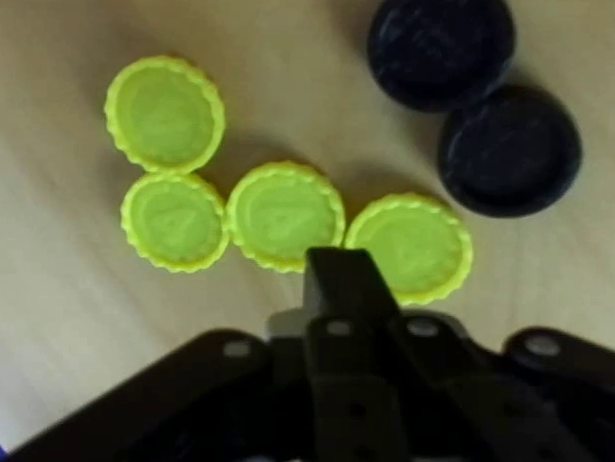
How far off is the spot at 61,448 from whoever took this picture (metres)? roughly 0.094 metres
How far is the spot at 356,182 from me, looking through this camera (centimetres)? roughly 19.2 centimetres
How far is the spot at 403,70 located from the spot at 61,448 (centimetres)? roughly 11.3 centimetres
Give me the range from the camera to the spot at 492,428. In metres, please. roughly 0.098 metres
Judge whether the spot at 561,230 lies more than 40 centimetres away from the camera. no
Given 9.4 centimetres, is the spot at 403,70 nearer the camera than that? no
